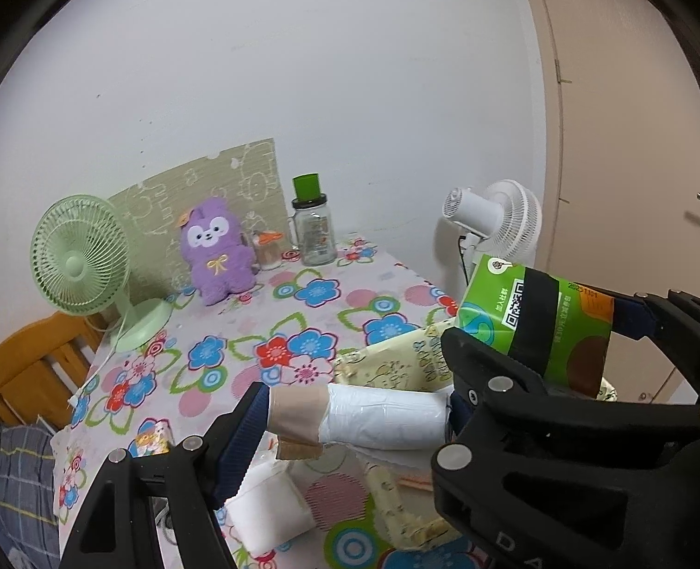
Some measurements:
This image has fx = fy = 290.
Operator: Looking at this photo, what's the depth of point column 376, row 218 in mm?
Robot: ~787 mm
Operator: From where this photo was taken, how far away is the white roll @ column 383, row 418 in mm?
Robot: ~107 mm
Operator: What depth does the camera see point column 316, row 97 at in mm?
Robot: ~579 mm
